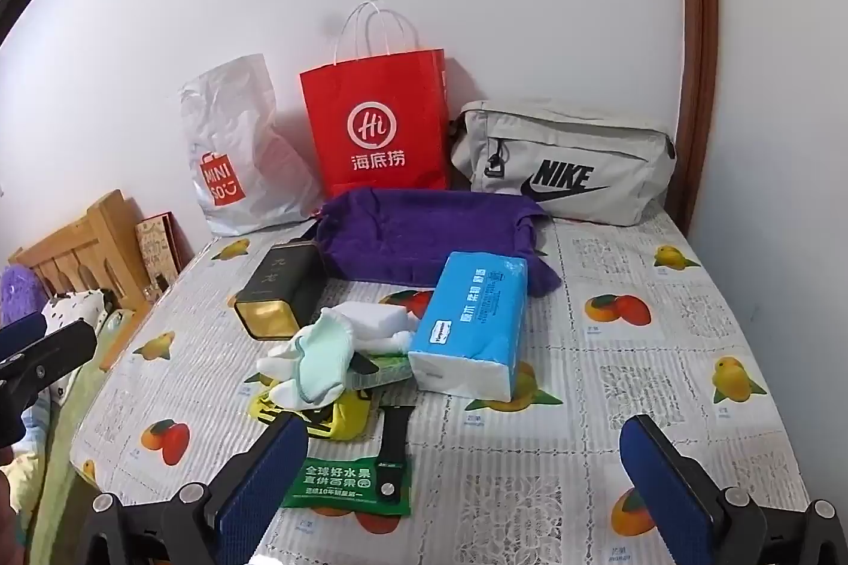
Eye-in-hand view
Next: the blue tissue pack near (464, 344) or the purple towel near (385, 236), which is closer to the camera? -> the blue tissue pack
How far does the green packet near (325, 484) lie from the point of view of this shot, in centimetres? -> 27 cm
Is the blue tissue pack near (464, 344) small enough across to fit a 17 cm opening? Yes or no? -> yes
